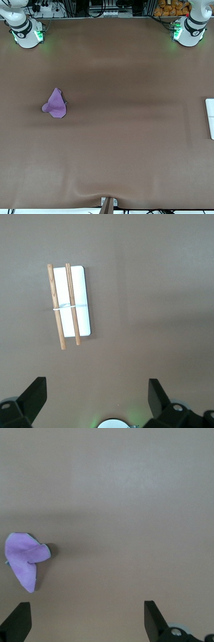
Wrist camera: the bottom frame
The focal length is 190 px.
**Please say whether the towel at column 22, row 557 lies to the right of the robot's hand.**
No

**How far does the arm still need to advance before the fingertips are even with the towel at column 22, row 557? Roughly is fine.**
0.39 meters

